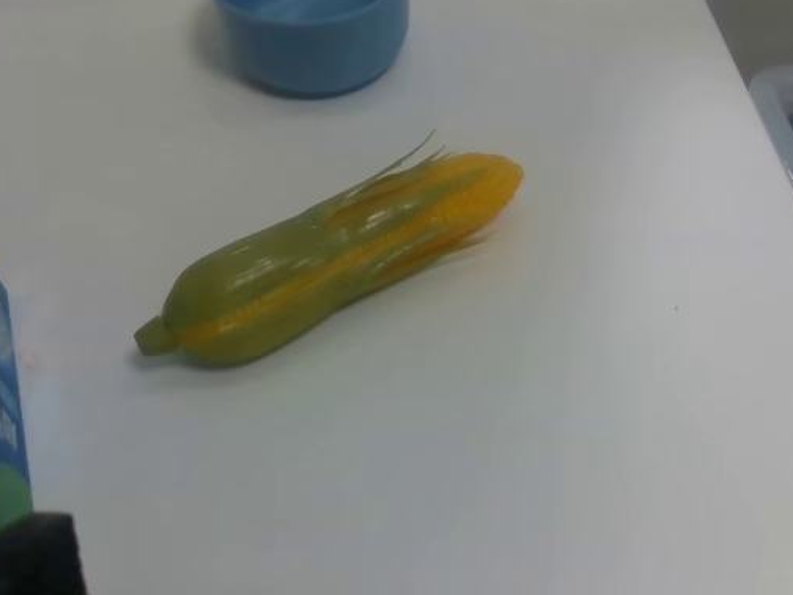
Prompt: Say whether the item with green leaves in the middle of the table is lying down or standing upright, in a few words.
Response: lying down

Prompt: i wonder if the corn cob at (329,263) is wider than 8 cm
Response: no

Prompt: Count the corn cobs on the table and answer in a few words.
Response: one corn cob

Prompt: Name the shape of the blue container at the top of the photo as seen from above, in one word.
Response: round

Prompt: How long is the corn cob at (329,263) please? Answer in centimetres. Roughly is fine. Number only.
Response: 20

